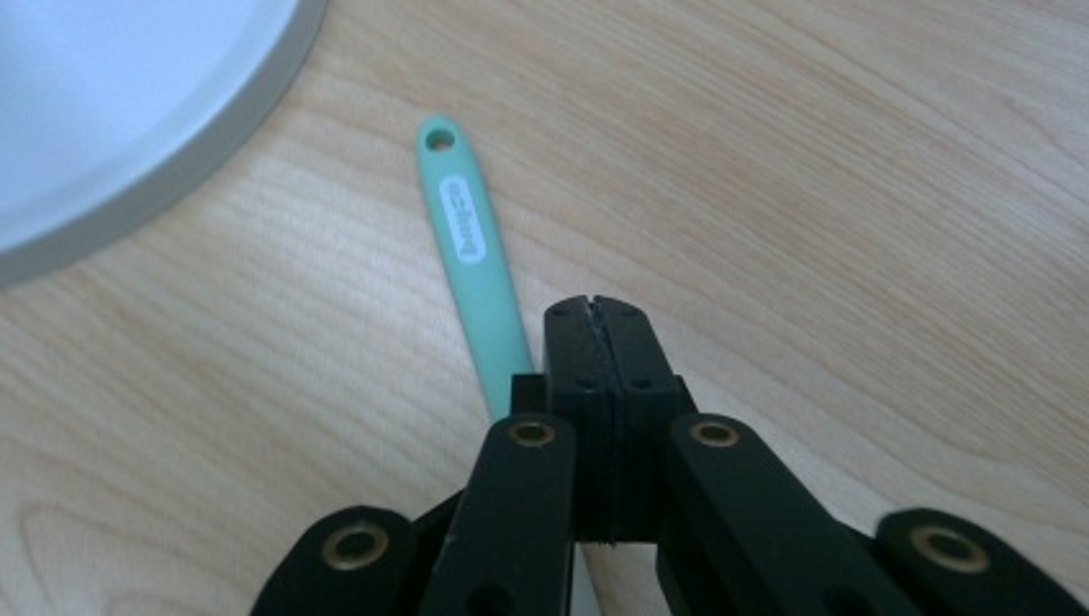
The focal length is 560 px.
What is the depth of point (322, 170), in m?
0.147
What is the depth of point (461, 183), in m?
0.138
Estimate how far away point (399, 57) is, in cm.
15.9
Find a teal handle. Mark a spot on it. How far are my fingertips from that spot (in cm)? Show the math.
Where the fingertips would meet: at (587, 340), depth ~ 11.2 cm
Teal handle: at (450, 180), depth ~ 13.8 cm
Forward = object depth - fingertip depth = 13.8 - 11.2 = 2.6 cm
Right of the fingertips ~ -3.2 cm
Down from the fingertips ~ -3.8 cm
Straight-line distance = sqrt(forward**2 + right**2 + down**2) = sqrt(2.6**2 + (-3.2)**2 + (-3.8)**2) = 5.6 cm
